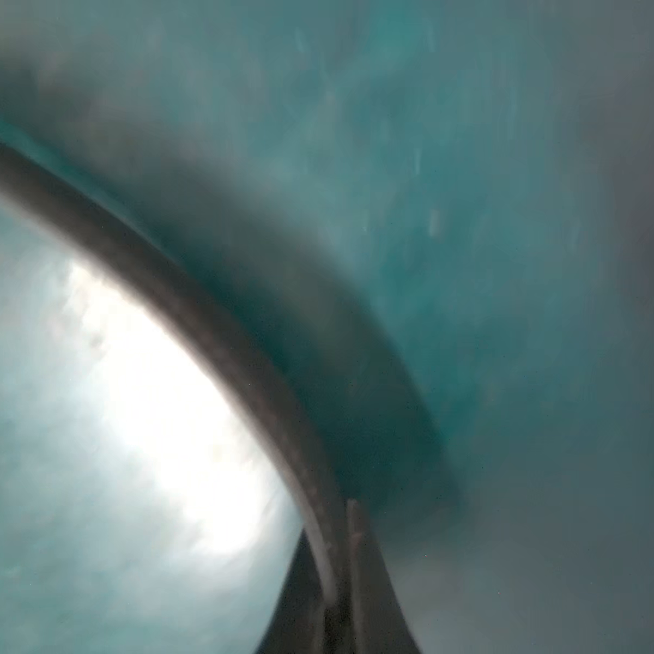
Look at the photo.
- Could you estimate how far the belt is from the fingertips of the gripper?
- 3.1cm
